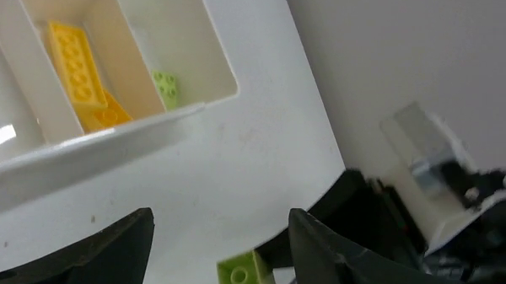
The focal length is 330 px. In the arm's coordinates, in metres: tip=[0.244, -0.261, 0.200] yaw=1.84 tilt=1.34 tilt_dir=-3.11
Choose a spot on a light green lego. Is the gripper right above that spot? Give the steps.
Light green lego: pixel (246, 280)
Spot straight below the gripper: (70, 256)
Offset right in the image ≈ 0.076 m
Offset up in the image ≈ -0.022 m
Image right, in the arm's axes = (cos(yaw), sin(yaw)) = (cos(1.84), sin(1.84)) = (-0.266, 0.964)
Image up, in the arm's axes = (-sin(yaw), cos(yaw)) = (-0.964, -0.266)
Move = offset right × image right + offset up × image up = 0.076 × (-0.266, 0.964) + (-0.022) × (-0.964, -0.266) = (0.001, 0.079) m
Target = tip + move = (0.244, -0.261) + (0.001, 0.079) = (0.245, -0.182) m
Length of the move = √(0.001² + 0.079²) = 0.079 m
Lined up (within 0.02 m)? 0.079 ≥ 0.02, so no
